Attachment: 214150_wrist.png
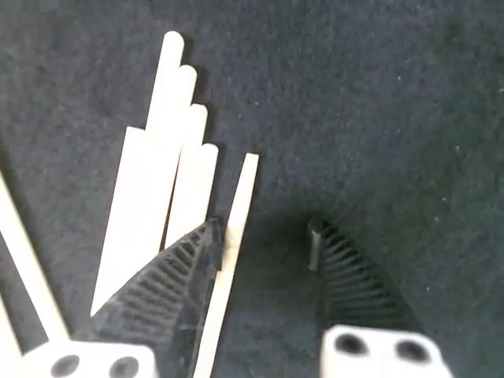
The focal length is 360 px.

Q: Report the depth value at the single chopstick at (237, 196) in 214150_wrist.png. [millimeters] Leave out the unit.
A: 118
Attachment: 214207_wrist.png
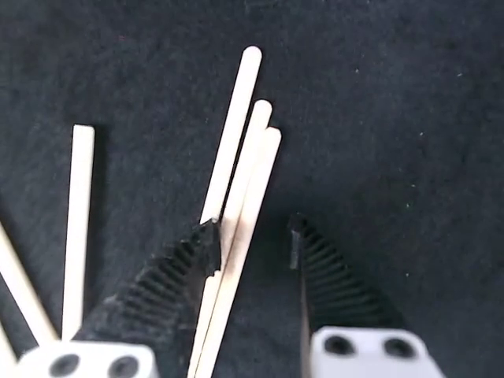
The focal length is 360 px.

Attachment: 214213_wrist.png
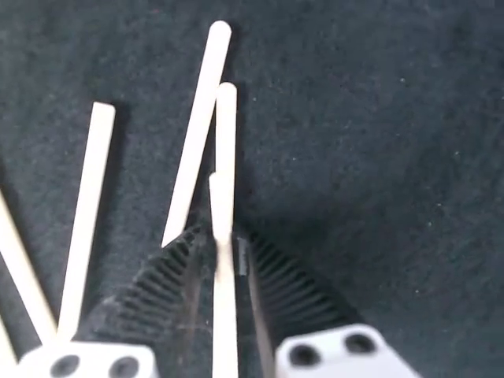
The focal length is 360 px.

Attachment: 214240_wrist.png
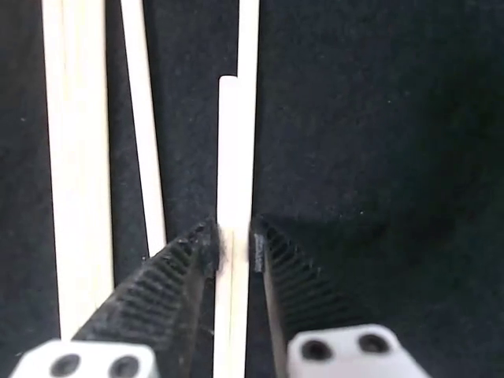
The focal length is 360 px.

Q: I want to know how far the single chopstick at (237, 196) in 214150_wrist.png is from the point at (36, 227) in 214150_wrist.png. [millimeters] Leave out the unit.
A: 67
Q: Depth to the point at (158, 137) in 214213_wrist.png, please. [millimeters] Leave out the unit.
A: 110
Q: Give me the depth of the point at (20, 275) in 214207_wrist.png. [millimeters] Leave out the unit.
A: 123
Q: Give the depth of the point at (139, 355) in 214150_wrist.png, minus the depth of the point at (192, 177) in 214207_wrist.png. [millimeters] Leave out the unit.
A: -46
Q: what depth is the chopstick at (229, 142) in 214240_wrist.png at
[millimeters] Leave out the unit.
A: 115
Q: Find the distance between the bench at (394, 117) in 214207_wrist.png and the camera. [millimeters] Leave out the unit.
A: 118
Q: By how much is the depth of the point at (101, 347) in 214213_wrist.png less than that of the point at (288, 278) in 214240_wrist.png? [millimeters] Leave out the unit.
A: 22
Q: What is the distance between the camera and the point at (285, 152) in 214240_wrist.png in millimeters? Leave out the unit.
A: 116
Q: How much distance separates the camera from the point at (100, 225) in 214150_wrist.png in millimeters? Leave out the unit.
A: 120
